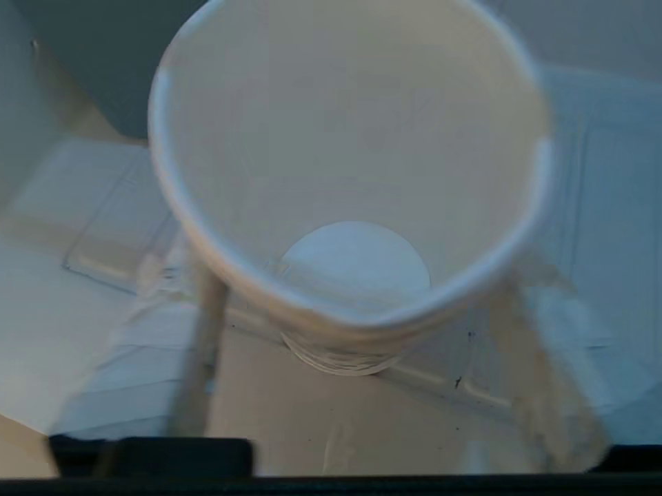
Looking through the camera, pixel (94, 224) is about 0.185 m away.
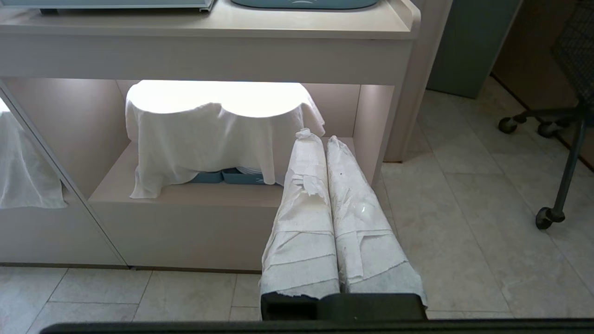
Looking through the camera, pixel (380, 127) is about 0.714 m away.
